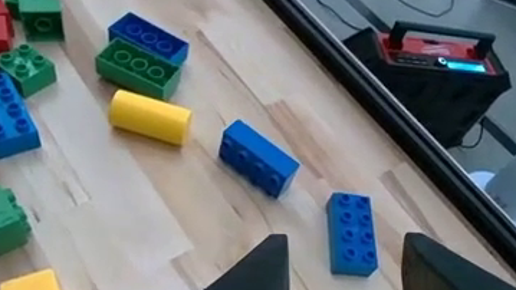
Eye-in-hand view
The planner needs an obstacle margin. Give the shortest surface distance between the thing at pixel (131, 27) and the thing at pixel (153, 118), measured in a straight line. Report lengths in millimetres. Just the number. 58
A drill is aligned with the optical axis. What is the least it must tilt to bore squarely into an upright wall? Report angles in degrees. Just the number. 50
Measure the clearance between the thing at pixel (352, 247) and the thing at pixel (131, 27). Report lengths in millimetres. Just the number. 186
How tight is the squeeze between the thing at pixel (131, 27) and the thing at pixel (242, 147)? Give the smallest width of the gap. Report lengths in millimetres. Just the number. 93
